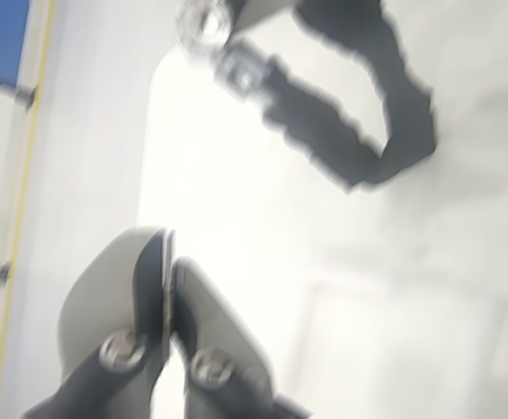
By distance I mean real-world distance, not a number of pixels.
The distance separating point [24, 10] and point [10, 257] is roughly 1999mm.
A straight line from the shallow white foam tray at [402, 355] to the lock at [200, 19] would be 300mm long.
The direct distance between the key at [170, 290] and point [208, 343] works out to 26mm.
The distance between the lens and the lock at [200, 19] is 139mm.
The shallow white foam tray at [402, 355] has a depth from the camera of 331mm.
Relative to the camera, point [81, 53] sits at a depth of 2493mm.
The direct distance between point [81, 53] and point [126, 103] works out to 864mm.
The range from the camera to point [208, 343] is 96mm.
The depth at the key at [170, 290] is 116mm.
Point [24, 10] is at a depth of 2997mm.
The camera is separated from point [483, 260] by 328mm.
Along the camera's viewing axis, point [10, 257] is 2627mm out.
